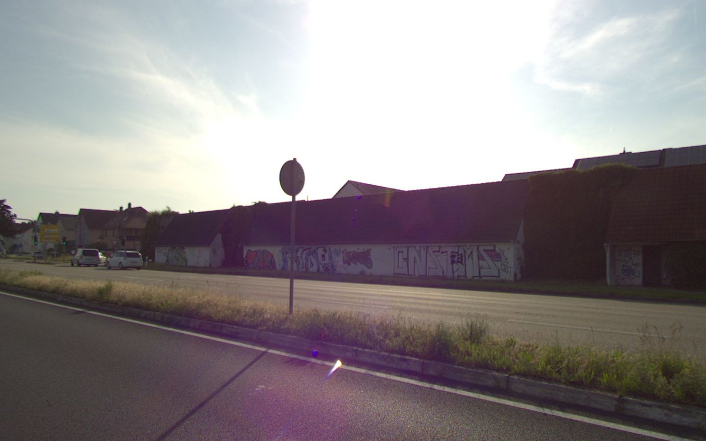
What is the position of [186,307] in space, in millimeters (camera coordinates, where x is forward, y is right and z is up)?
(9259, -3313, -1678)

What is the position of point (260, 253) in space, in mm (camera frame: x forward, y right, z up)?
(44363, -8767, -3052)

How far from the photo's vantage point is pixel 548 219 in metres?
30.0

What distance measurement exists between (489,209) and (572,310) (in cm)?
1913

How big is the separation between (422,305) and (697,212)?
18390 millimetres

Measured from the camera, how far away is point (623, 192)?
88.2ft

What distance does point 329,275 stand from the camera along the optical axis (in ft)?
108

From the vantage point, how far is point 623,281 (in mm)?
26219

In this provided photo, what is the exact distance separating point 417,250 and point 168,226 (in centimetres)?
3834

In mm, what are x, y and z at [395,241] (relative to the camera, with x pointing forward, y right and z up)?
(34115, 3028, -1531)

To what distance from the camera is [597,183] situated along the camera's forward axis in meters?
28.4

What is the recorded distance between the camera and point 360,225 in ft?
124

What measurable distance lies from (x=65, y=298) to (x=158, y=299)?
14.3 ft

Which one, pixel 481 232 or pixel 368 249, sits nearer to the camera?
pixel 481 232

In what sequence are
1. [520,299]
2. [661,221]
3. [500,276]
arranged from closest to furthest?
[520,299] → [661,221] → [500,276]

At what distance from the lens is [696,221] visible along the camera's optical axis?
920 inches

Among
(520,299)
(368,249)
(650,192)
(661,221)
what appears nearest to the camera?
(520,299)

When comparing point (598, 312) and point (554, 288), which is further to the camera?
point (554, 288)

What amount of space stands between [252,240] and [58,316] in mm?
35408

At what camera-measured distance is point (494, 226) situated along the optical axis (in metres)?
30.2

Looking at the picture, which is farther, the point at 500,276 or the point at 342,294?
the point at 500,276

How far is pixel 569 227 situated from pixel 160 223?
51.1 meters

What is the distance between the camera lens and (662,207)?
81.7ft
